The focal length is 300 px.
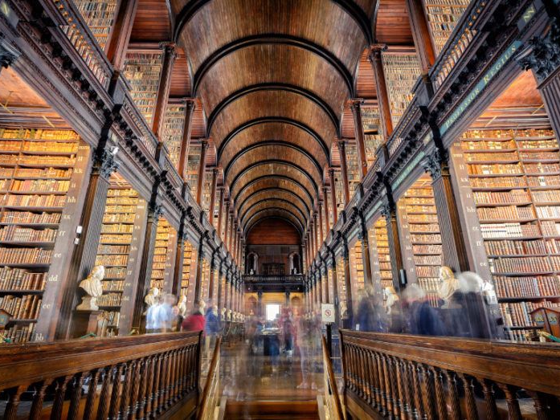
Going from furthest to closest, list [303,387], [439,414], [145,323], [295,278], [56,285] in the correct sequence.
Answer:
[295,278] → [145,323] → [303,387] → [56,285] → [439,414]

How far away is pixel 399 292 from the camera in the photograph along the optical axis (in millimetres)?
6214

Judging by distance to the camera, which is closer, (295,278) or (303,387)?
(303,387)

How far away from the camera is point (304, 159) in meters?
17.8

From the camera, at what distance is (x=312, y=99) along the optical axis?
499 inches

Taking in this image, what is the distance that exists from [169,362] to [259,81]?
1184 centimetres

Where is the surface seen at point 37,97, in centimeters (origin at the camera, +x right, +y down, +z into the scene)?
(-380, -176, 473)

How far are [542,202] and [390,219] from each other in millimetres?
2624

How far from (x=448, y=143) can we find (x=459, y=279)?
6.85 feet

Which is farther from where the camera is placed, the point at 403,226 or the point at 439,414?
the point at 403,226

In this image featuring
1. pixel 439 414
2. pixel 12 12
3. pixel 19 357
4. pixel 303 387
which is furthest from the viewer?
pixel 303 387

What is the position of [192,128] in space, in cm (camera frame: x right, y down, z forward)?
(-347, -322, 1197)

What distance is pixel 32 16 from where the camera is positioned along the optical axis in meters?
3.34

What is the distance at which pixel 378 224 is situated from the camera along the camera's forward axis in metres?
9.16

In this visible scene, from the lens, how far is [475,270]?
4156 millimetres

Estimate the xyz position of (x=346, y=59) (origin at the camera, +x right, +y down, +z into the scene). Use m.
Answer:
(2.22, -5.03, 10.05)

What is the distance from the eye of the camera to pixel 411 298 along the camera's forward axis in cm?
586

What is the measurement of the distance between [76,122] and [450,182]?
5608 millimetres

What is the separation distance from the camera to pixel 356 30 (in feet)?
29.0

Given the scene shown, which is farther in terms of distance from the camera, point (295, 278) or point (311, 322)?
point (295, 278)

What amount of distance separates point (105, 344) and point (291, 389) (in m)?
3.57

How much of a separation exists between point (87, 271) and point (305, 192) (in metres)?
17.2

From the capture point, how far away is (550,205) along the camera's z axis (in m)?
4.96
